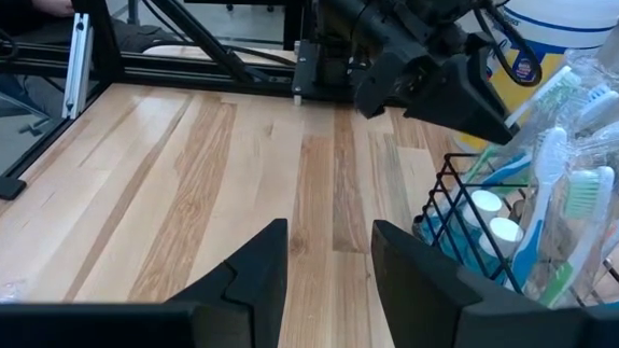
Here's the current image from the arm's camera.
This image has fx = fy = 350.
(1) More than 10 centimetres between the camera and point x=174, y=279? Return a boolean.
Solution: True
